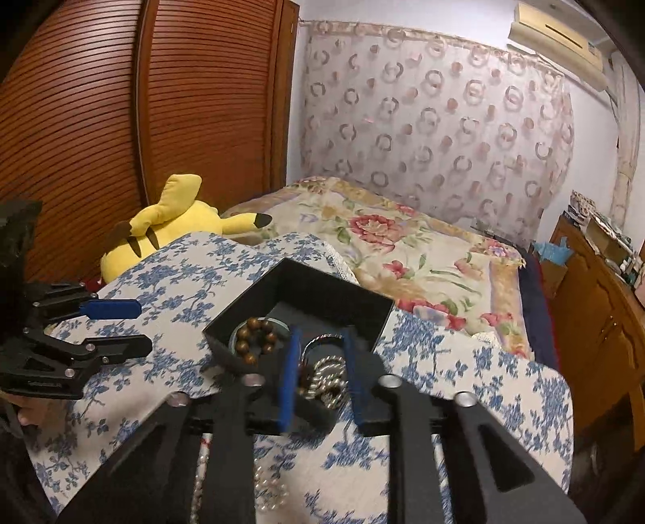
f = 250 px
Prompt: How far away from the viewer does the black box at (258, 300) sit? Give it in cm. Answer in a sentence.
Response: As far as I can tell, the black box at (258, 300) is 25.4 cm from the camera.

Prompt: How far is pixel (127, 205) from the black box at (258, 300)? Give it in cm. Answer in a sentence.
Response: A straight line from pixel (127, 205) to the black box at (258, 300) would be 80.3 cm long.

Prompt: What is the Euclidean distance between pixel (263, 191) and pixel (310, 483)? Give it in cm. Tell me briefly.
Response: The distance of pixel (263, 191) from pixel (310, 483) is about 136.9 cm.

Prompt: Report the depth value at pixel (254, 127). Give it in cm. Tell me briefly.
Response: Pixel (254, 127) has a depth from the camera of 105.6 cm.

Prompt: Of pixel (500, 225) and pixel (261, 162), which is a longer way from the camera? Answer in a sentence.
Response: Measured from the camera, the farther of pixel (500, 225) and pixel (261, 162) is pixel (500, 225).

